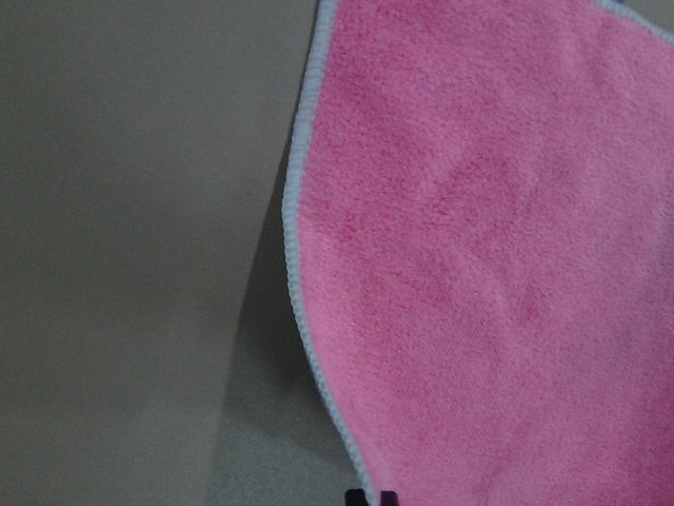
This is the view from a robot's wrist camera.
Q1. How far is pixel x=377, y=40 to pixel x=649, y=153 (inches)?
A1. The real-world distance between pixel x=377, y=40 and pixel x=649, y=153 is approximately 6.0 inches.

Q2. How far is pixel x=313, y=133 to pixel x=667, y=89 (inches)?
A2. The real-world distance between pixel x=313, y=133 and pixel x=667, y=89 is approximately 7.3 inches.

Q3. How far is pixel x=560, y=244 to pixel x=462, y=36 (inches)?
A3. The real-world distance between pixel x=560, y=244 and pixel x=462, y=36 is approximately 4.0 inches.

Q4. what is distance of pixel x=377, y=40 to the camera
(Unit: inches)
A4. The distance from the camera to pixel x=377, y=40 comes out to 7.2 inches.

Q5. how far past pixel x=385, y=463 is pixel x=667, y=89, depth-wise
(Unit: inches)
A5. The depth of pixel x=667, y=89 minus the depth of pixel x=385, y=463 comes out to 1.5 inches.

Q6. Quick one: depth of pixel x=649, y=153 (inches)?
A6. Seen from the camera, pixel x=649, y=153 lies at a depth of 9.4 inches.

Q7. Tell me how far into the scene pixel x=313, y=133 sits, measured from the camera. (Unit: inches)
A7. Pixel x=313, y=133 sits 7.1 inches from the camera.

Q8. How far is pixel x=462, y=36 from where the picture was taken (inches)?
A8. From the lens, pixel x=462, y=36 is about 7.8 inches away.

